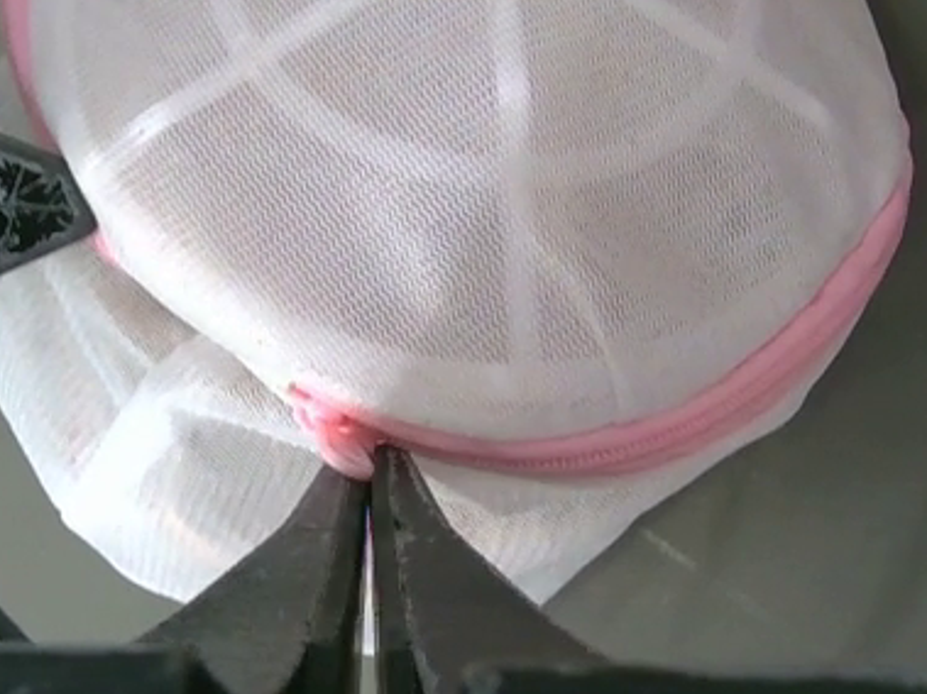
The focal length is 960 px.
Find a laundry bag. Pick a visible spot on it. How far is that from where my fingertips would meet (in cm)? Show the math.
Where the fingertips would meet: pixel (369, 468), depth ≈ 14.9 cm
Laundry bag: pixel (517, 62), depth ≈ 14.9 cm
Forward = object depth - fingertip depth = 14.9 - 14.9 = 0.0 cm
Right of the fingertips ≈ 2.3 cm
Down from the fingertips ≈ -6.3 cm
Total distance = √(forward² + right² + down²) = √(0.0² + 2.3² + (-6.3)²) = 6.7 cm
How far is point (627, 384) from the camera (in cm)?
14.3
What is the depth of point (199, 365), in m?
0.16
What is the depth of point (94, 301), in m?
0.18
